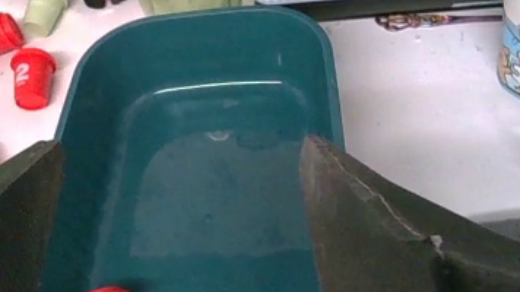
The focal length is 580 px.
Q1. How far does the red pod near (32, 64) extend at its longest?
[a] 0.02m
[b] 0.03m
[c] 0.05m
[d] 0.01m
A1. c

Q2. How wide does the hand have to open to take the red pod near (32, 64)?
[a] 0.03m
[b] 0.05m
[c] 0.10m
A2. a

